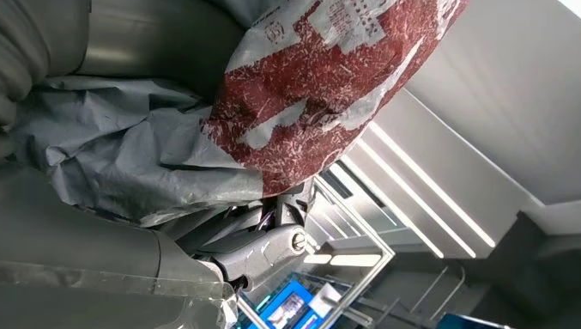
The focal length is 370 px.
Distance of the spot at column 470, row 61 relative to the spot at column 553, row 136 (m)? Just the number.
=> 0.568
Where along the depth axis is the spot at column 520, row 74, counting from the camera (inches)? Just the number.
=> 73.8
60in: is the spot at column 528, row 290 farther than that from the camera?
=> yes
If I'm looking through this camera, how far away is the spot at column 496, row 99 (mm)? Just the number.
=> 2051
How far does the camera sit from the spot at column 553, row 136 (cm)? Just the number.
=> 196.7
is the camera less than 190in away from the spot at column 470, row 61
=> yes
